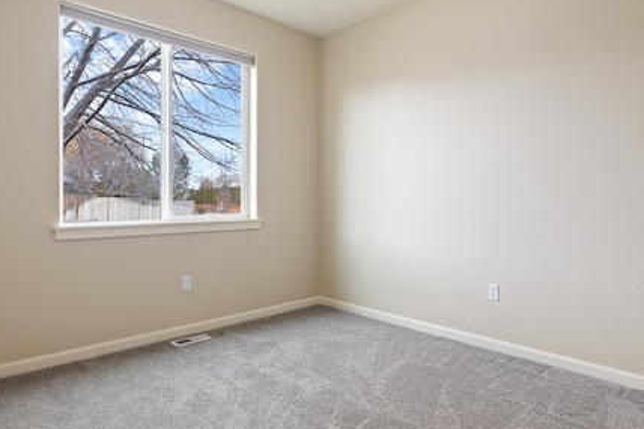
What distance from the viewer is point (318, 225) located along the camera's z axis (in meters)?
4.34

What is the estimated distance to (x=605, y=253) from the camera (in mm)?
2467

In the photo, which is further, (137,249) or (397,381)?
(137,249)

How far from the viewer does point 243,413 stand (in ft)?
6.97

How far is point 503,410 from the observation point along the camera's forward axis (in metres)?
2.13

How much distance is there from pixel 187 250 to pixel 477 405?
232cm

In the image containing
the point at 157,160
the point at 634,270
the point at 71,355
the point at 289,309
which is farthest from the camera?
the point at 289,309

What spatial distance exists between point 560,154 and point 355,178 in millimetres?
1752

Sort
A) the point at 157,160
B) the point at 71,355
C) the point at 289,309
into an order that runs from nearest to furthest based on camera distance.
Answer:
the point at 71,355 → the point at 157,160 → the point at 289,309

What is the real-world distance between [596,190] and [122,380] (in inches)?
117

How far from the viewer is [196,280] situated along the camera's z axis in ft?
11.3

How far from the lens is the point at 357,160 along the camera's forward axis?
155 inches

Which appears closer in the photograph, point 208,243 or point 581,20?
point 581,20

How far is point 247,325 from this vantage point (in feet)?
11.8

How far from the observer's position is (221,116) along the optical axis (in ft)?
12.3

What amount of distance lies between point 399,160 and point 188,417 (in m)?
2.43

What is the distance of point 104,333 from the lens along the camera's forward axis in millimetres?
2971

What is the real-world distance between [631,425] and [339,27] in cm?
365

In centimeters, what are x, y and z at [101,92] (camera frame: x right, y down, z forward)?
(-155, -86, 307)

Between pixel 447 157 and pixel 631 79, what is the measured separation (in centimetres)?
120

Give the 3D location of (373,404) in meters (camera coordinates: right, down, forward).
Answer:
(0.27, 0.98, 2.21)

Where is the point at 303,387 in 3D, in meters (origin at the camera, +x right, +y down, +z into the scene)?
(-0.10, 0.97, 2.41)

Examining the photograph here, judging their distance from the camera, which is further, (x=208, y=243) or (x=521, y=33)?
(x=208, y=243)
